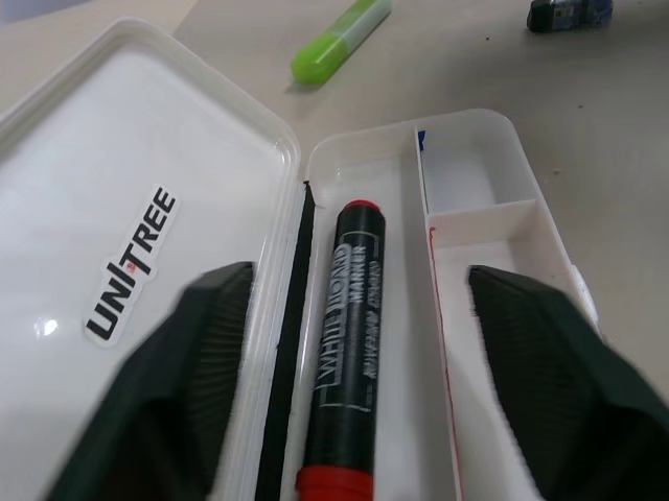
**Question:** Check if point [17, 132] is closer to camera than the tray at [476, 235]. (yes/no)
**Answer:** yes

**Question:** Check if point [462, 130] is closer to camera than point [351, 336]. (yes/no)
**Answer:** no

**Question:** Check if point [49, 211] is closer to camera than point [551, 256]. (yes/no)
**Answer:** yes

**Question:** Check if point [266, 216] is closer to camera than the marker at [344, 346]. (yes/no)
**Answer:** no

